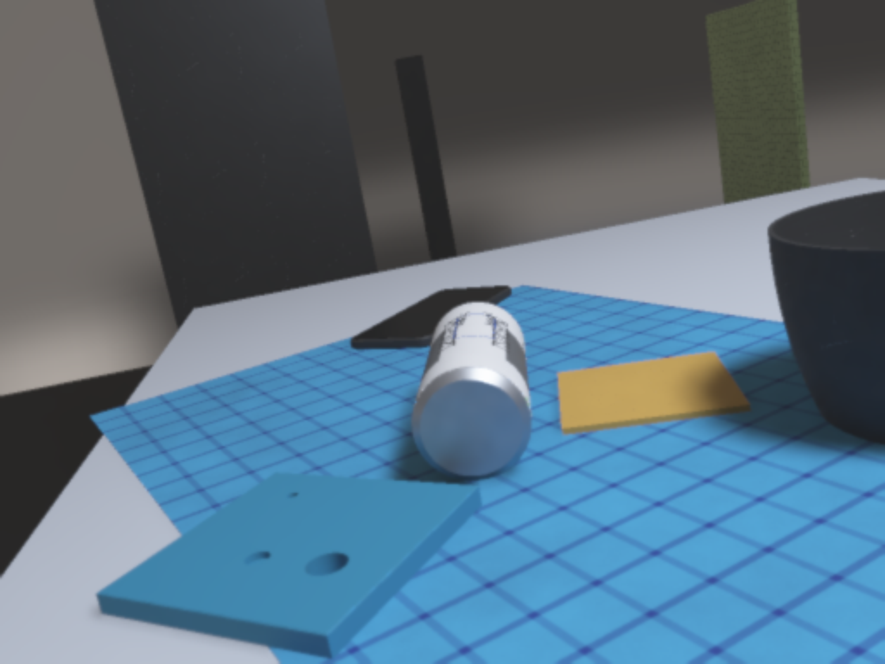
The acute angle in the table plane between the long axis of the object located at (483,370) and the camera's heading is 6 deg.
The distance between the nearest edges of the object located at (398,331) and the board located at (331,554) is 0.225 m.
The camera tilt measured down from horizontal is 14 deg.
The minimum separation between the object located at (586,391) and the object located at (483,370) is 0.019 m.
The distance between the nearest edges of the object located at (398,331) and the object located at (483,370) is 0.115 m.
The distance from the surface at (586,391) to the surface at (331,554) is 0.192 m.
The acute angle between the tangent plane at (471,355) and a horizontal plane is 8 deg.
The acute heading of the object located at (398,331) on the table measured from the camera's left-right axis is 61 deg.
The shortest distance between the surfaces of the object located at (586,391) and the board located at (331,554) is 0.076 m.
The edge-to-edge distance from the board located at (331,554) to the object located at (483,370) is 0.012 m.
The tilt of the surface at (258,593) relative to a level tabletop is 0 deg.
